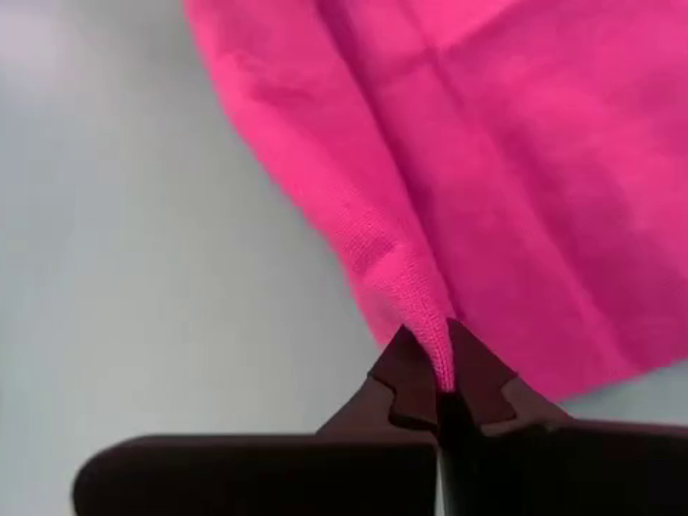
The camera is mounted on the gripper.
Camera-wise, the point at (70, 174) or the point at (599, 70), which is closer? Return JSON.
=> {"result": "point at (599, 70)"}
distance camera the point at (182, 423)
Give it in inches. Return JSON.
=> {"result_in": 8.3}
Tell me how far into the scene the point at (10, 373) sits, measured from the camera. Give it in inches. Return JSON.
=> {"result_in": 11.2}
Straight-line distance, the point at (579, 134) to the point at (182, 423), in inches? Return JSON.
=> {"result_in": 7.7}
